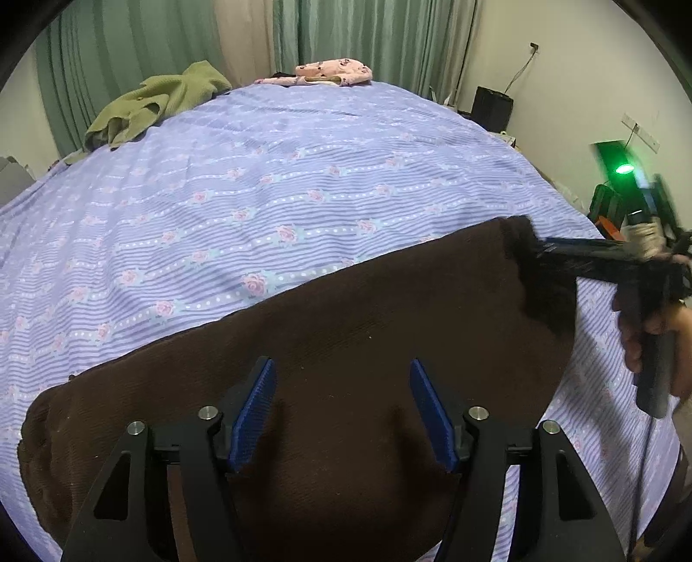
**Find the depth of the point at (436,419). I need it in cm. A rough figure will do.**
About 7 cm.

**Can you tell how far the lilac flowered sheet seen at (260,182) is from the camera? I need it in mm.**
Approximately 300 mm.

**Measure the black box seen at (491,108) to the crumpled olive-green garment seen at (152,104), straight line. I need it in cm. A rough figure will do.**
Estimated: 221 cm.

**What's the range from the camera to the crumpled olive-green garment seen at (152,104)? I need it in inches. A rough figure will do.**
Somewhere near 20 in.

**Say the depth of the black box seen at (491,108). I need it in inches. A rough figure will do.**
Close to 58 in.

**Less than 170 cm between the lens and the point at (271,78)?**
Yes

